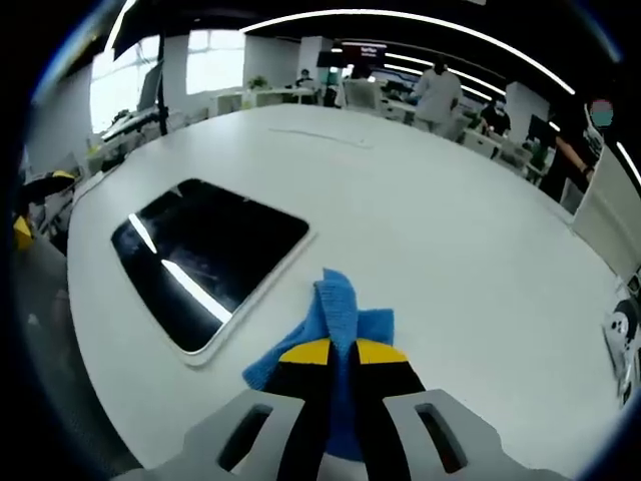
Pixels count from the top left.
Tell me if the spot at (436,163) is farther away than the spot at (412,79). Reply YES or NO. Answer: NO
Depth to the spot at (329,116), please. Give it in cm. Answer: 72.2
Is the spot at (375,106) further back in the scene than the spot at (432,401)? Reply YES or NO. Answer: YES
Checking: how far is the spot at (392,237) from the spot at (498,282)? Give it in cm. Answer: 13.7
